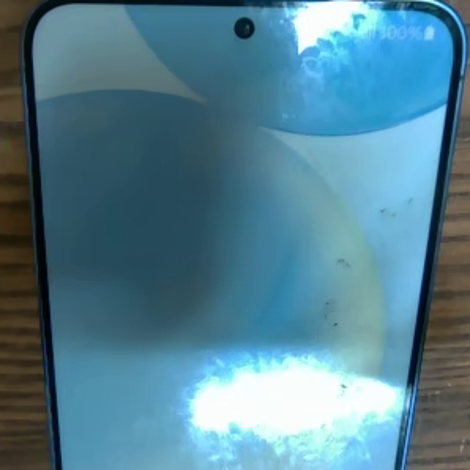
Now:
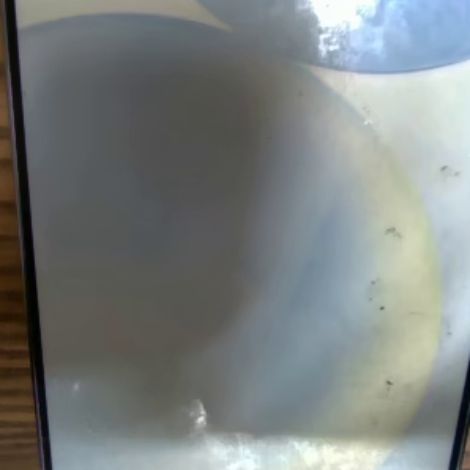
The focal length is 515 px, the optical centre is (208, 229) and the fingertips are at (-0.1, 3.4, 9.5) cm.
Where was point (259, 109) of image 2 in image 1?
[230, 164]
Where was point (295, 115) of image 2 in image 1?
[260, 169]
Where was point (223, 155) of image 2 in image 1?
[201, 200]
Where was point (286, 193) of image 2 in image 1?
[253, 231]
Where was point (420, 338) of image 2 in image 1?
[367, 349]
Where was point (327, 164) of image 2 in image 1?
[286, 208]
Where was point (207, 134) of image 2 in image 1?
[188, 184]
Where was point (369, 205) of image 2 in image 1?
[322, 241]
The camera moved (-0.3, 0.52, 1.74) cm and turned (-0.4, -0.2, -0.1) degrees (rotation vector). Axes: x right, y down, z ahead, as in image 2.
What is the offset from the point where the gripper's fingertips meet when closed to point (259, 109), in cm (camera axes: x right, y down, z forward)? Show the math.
In image 1: (230, 164)
Lens distortion: small
With the camera's turn undone = (230, 164) rotated by (0.4, 0.2, 0.1) degrees = (232, 160)
Shift in y = 160 - 109 = 51 px
Pixels from centre = 160 - 229 = -69 px
Depth = (focal length * move down - pixels from centre * move ahead) / shift = (515 * 0.52 - (-69) * 1.74) / 51 = (267.8 - (-120.06)) / 51 = 387.86 / 51 = 7.6 cm
Right of the camera = (x - centre x) * depth / focal length = (259 - 208) * 7.6 / 515 = 0.8 cm
Down from the camera = (y - centre y) * depth / focal length = (109 - 229) * 7.6 / 515 = -1.8 cm
Offset = (right, down, depth) - fingertips = (0.8, -1.8, 7.6) - (-0.1, 3.4, 9.5) = (0.9, -5.2, -1.9) cm
If I closed now, would that point be between the fingertips? no
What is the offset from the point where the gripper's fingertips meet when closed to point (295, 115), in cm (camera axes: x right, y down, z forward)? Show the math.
In image 1: (260, 169)
Lens distortion: small
With the camera's turn undone = (260, 169) rotated by (0.4, 0.2, 0.1) degrees = (262, 165)
Shift in y = 165 - 115 = 50 px
Pixels from centre = 165 - 229 = -64 px
Depth = (focal length * move down - pixels from centre * move ahead) / shift = (515 * 0.52 - (-64) * 1.74) / 50 = (267.8 - (-111.36)) / 50 = 379.16 / 50 = 7.6 cm
Right of the camera = (x - centre x) * depth / focal length = (295 - 208) * 7.6 / 515 = 1.3 cm
Down from the camera = (y - centre y) * depth / focal length = (115 - 229) * 7.6 / 515 = -1.7 cm
Offset = (right, down, depth) - fingertips = (1.3, -1.7, 7.6) - (-0.1, 3.4, 9.5) = (1.4, -5.1, -1.9) cm
If I closed now, would that point be between the fingertips? no
